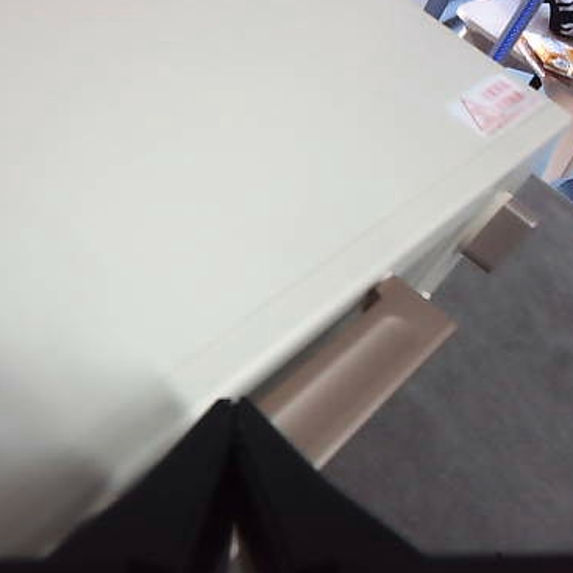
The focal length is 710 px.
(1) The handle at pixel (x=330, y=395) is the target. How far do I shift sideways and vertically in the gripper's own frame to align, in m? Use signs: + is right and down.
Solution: 0.025, 0.025
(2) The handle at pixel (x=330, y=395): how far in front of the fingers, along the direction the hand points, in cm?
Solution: 6.1
